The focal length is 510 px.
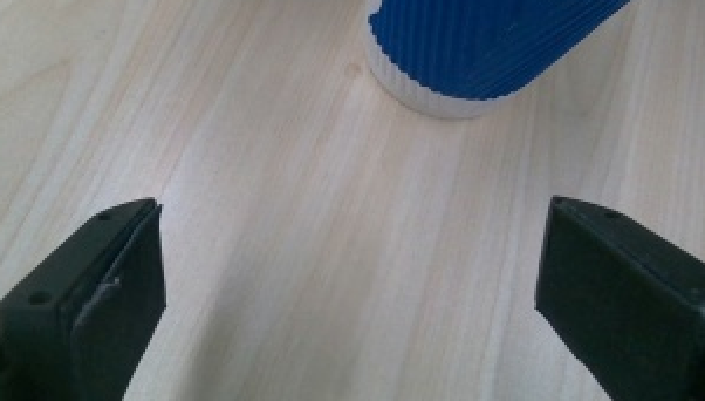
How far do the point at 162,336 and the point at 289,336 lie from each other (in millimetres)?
33

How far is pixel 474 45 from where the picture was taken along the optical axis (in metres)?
0.134

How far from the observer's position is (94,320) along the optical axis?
2.56 inches

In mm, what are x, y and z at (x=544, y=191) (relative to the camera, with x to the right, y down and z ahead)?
(61, -3, 169)

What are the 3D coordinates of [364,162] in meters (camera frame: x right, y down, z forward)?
(0.003, -0.012, 0.159)

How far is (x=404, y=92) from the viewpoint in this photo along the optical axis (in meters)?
0.164

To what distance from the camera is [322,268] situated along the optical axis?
145mm

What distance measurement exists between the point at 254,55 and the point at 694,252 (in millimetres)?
155

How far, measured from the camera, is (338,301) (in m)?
0.143

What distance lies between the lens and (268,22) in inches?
6.72

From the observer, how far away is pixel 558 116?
18.1 centimetres

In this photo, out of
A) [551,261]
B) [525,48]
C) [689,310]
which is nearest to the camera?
[689,310]

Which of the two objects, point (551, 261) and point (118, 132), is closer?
point (551, 261)

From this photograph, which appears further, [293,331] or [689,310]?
[293,331]

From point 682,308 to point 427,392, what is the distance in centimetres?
8.4

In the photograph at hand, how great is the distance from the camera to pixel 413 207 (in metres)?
0.157

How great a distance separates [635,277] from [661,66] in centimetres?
15.8

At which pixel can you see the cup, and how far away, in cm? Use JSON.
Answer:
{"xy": [509, 8], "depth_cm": 11.8}
